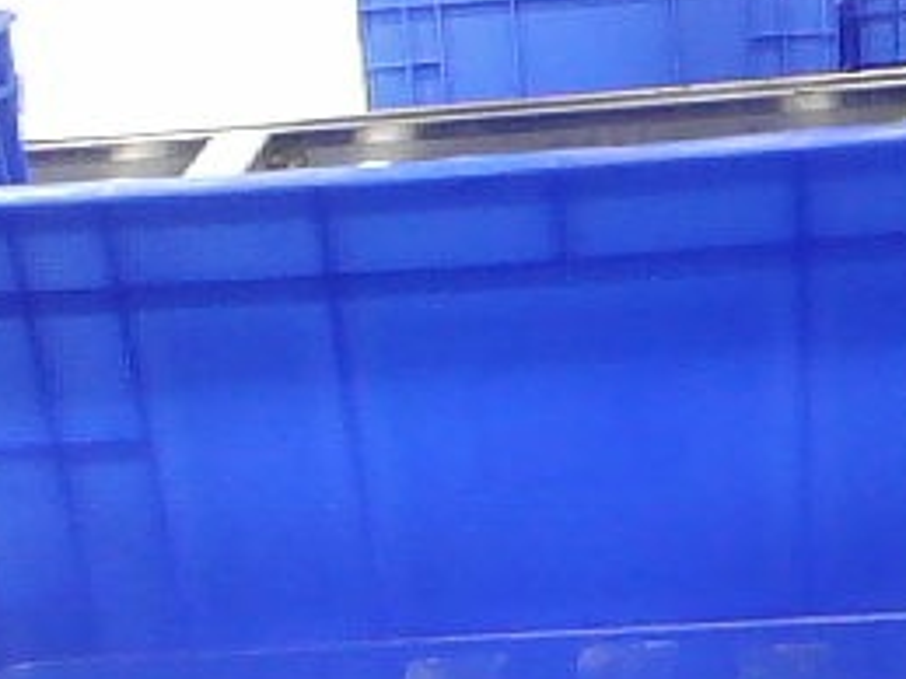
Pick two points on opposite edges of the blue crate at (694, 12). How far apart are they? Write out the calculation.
Physical span ≈ 42.2 cm
Edges: (367, 43), (837, 3)
Span in the image = √((837 − 367)² + (43 − 3)²) = 472 px
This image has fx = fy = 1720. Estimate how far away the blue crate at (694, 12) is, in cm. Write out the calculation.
Distance = focal length × physical span ÷ span in the image = 1720 × 42.2 ÷ 472 = 153.8 cm
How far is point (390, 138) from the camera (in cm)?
119.0
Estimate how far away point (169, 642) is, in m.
0.565
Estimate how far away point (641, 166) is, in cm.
49.6
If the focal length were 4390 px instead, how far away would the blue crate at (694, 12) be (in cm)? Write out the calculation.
Distance = focal length × physical span ÷ span in the image = 4390 × 42.2 ÷ 472 = 392.5 cm
